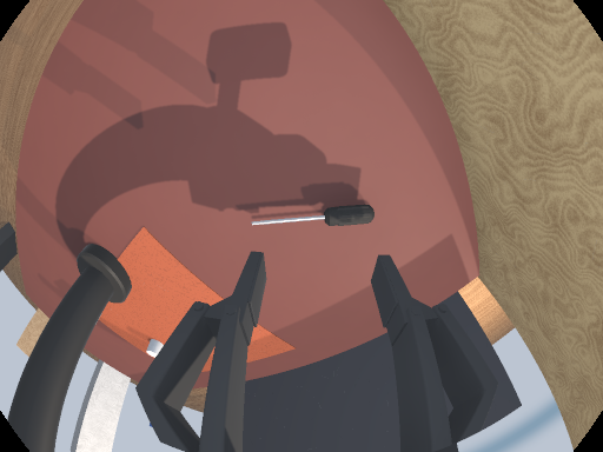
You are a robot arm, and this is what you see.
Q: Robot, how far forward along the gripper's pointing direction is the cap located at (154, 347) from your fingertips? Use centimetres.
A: 3.1 centimetres
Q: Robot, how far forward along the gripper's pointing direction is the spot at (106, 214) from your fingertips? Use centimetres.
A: 5.2 centimetres
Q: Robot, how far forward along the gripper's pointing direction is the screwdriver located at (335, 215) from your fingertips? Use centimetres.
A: 5.8 centimetres
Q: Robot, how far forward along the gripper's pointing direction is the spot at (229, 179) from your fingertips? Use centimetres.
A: 6.5 centimetres
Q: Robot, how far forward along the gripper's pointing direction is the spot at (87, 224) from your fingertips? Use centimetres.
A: 4.8 centimetres
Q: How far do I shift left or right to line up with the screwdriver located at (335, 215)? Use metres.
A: Right 0.014 metres
